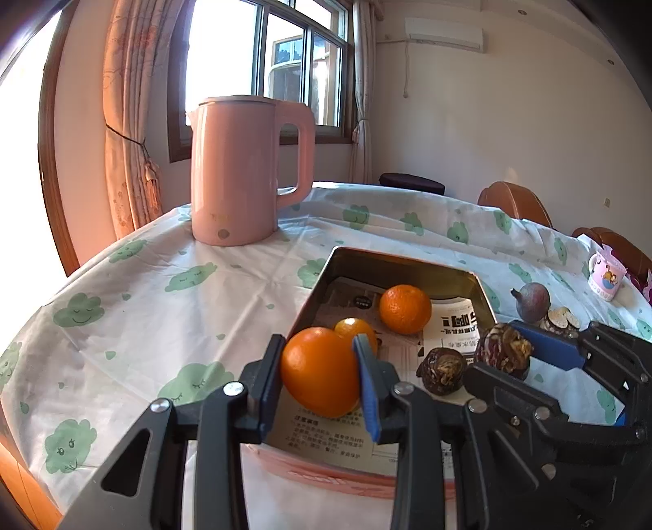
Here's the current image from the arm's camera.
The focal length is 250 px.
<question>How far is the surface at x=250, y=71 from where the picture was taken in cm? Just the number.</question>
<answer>102.1</answer>
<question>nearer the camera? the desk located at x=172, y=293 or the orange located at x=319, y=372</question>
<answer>orange</answer>
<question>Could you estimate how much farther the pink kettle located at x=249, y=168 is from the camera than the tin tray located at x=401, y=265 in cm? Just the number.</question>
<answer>7.0</answer>
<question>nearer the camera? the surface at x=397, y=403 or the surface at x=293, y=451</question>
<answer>surface at x=397, y=403</answer>
